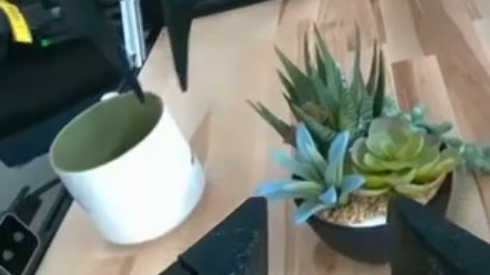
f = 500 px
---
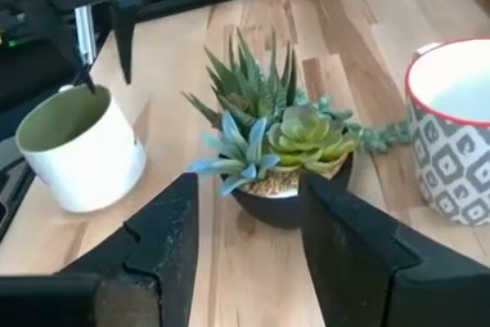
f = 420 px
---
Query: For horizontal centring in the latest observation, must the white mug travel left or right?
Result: Right
